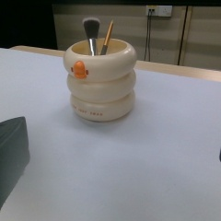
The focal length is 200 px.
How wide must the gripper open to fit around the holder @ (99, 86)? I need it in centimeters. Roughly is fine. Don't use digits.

ten centimetres

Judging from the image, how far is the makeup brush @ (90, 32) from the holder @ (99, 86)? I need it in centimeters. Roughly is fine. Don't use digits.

nine centimetres

